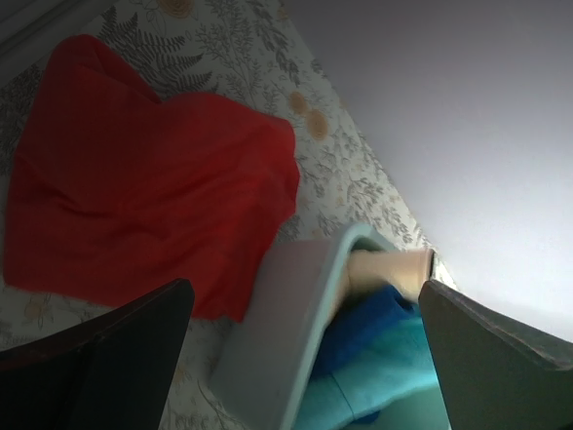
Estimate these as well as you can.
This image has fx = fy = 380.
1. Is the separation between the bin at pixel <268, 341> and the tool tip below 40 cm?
yes
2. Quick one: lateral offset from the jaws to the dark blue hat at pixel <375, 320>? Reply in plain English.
The left/right displacement of the dark blue hat at pixel <375, 320> relative to the tool tip is 5.2 cm right.
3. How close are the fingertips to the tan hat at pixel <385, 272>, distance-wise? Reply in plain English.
From the end effector fingertips to the tan hat at pixel <385, 272> it is 17.7 cm.
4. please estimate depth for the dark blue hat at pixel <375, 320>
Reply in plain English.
Along the camera's viewing axis, the dark blue hat at pixel <375, 320> is 29.7 cm out.
